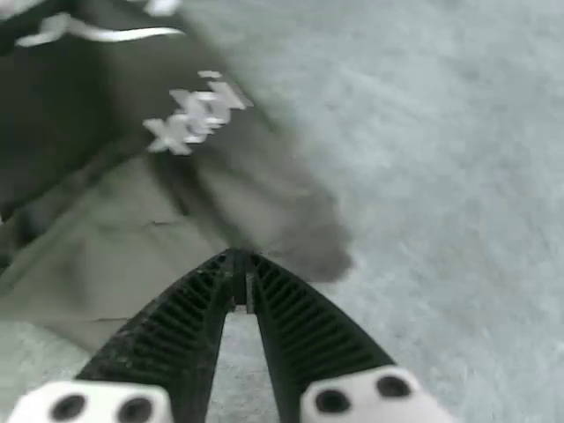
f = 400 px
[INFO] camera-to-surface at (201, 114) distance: 7.1 inches
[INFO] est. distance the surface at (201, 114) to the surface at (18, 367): 6.3 inches
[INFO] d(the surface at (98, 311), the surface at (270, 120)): 5.0 inches
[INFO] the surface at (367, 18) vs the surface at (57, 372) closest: The surface at (367, 18)
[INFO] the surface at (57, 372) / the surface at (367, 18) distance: 9.1 inches
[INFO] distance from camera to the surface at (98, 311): 7.9 inches
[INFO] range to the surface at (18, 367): 8.1 inches
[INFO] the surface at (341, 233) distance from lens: 8.2 inches
